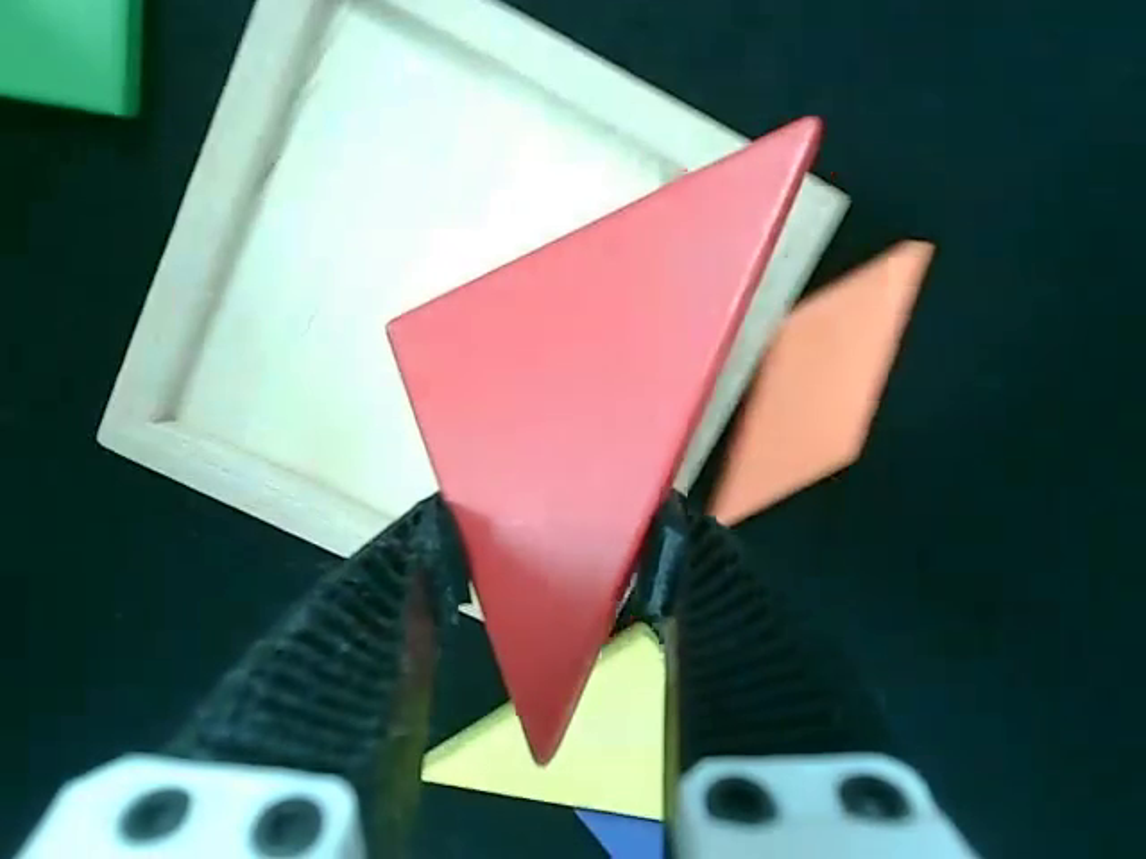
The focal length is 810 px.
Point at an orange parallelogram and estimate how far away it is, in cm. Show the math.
Position in the image: (826, 385)
Endpoints: (762, 358), (878, 403)
Apparent span = sqrt((878 - 762)**2 + (403 - 358)**2) = 124 px
Physical span ~ 2.9 cm
Distance from the camera = focal length * physical span / apparent span = 810 * 2.9 / 124 = 18.9 cm
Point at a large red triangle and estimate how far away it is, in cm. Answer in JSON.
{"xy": [591, 419], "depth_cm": 12.0}
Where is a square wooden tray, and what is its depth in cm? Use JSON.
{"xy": [215, 459], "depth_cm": 18.4}
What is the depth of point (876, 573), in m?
0.198
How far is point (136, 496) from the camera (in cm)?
19.1
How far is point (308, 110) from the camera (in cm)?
17.0
